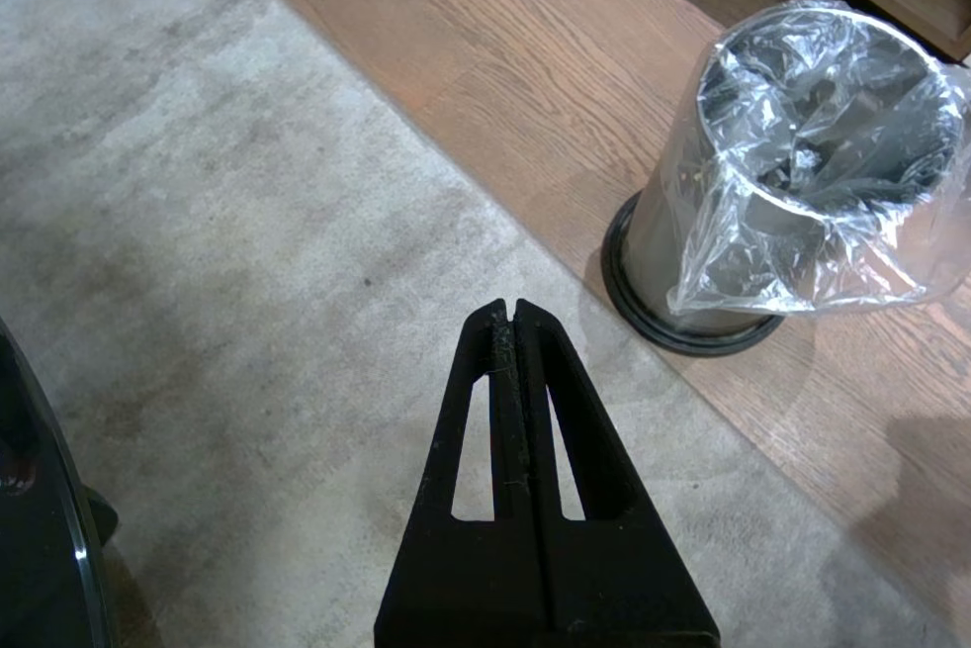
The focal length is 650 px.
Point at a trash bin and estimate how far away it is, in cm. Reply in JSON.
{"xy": [826, 202], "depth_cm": 48.9}
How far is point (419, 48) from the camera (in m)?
0.91
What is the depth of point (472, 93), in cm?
88.6
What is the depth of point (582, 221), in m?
0.82
